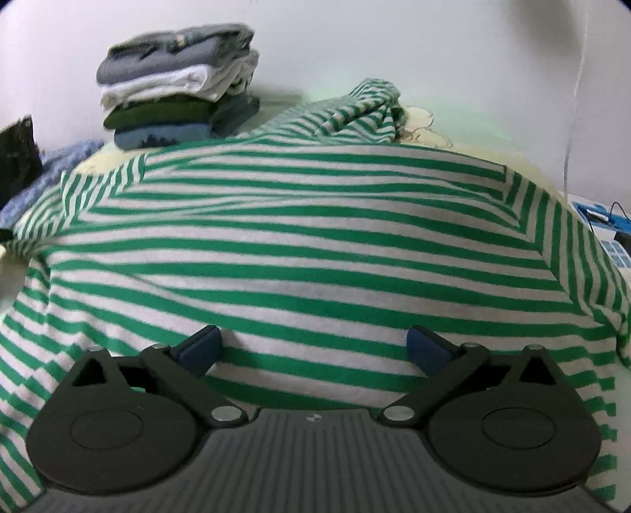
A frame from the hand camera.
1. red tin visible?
No.
2. What's the distance from my viewpoint to the spot at pixel (376, 309)? Round it.
15 cm.
3. closest to cam between the spot at pixel (353, 291) and the spot at pixel (258, 138)?
The spot at pixel (353, 291).
